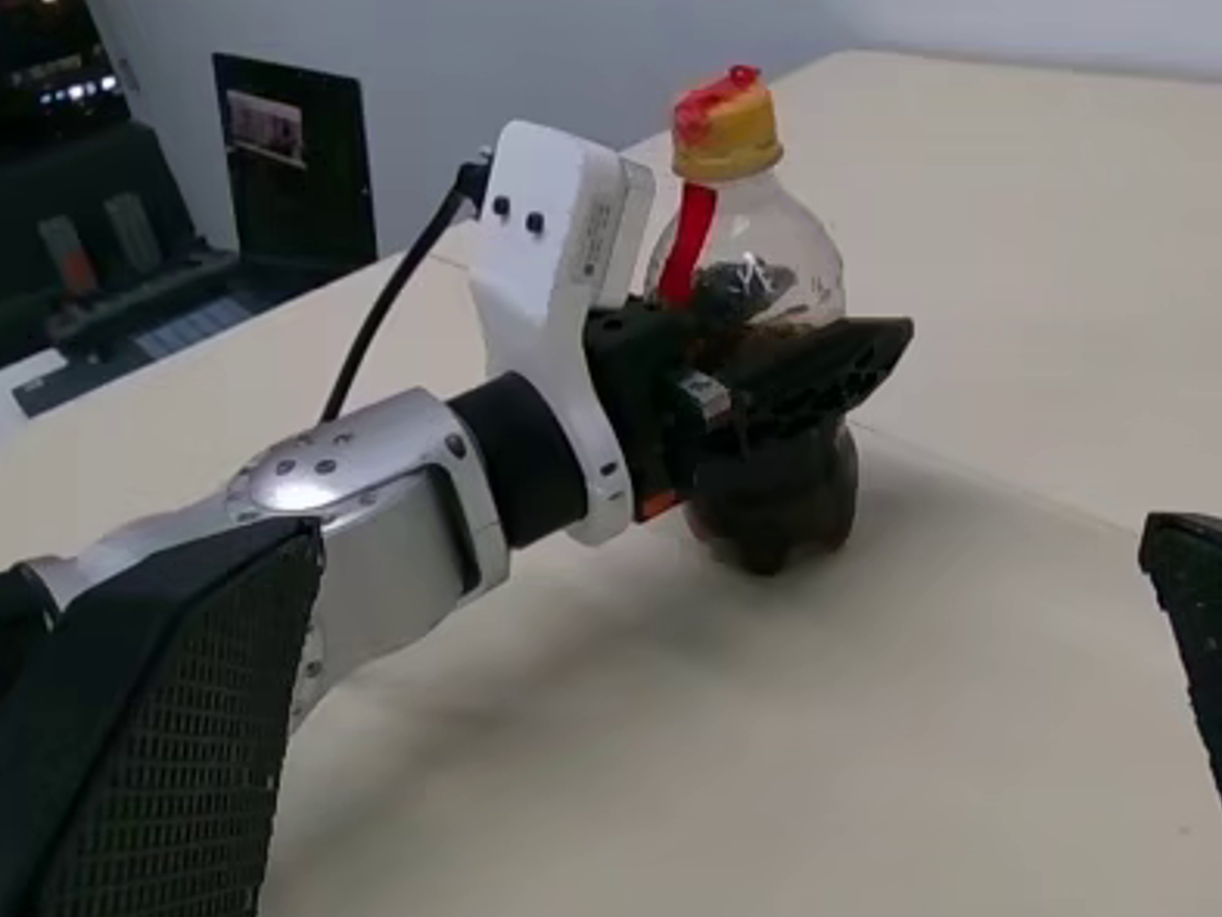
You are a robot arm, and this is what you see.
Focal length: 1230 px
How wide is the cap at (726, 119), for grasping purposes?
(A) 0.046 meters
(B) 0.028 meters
B
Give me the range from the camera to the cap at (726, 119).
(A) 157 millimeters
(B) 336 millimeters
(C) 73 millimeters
B
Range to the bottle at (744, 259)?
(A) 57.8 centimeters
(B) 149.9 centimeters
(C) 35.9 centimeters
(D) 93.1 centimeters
C
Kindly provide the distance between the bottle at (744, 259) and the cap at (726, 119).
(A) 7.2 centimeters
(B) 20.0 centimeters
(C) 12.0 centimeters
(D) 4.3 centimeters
D
